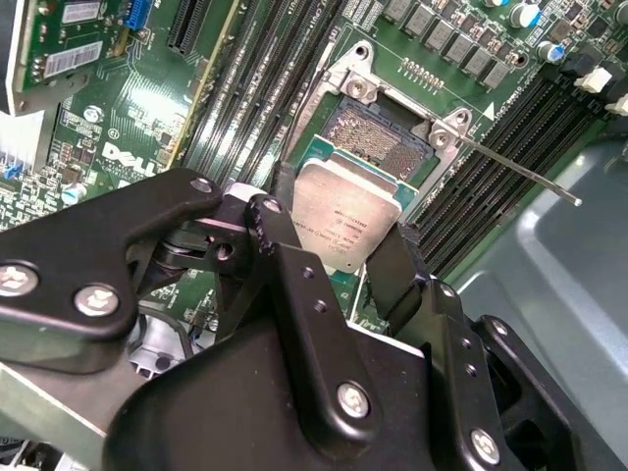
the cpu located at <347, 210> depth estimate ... 146mm.
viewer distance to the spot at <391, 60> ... 166mm.
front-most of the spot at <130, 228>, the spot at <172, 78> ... The spot at <130, 228>.
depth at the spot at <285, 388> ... 67mm.
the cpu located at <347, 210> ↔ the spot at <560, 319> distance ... 106mm.
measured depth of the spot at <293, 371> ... 68mm.
